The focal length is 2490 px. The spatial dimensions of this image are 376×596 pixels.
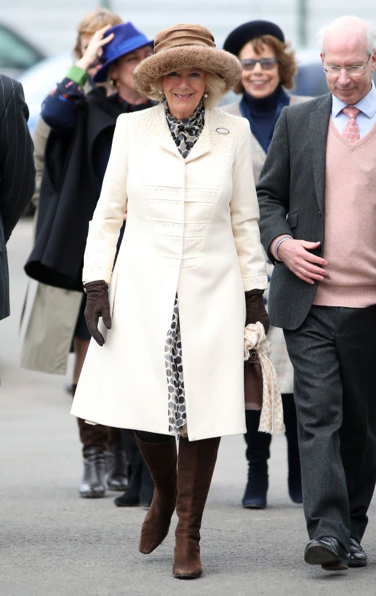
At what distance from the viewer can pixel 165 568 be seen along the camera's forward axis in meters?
9.48

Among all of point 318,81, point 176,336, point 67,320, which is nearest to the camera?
point 176,336

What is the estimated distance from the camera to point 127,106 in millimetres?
12547

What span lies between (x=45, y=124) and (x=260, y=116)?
4.23ft

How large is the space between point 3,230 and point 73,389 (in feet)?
12.2

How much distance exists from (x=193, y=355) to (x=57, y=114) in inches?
137

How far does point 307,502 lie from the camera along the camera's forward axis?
30.6ft

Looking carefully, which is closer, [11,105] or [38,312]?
[11,105]

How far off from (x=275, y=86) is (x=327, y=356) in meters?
3.58

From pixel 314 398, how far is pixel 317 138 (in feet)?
3.28

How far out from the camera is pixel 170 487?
9609mm

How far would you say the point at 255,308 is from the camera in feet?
31.2

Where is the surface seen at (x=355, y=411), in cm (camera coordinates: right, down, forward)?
(65, 44, 960)

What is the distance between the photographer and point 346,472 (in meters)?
9.81

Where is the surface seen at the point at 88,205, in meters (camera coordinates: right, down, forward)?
(-0.51, -0.47, 12.77)

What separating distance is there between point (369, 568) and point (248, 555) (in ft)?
2.46

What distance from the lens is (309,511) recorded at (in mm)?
9250

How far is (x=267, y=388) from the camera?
9.31 metres

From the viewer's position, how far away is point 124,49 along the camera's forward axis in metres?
12.4

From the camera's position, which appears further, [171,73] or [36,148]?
[36,148]

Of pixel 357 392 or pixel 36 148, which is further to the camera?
pixel 36 148

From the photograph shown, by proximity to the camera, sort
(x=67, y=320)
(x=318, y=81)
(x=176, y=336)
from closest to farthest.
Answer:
(x=176, y=336) → (x=67, y=320) → (x=318, y=81)

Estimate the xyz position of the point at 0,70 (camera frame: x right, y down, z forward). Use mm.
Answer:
(-3058, -3703, 40594)
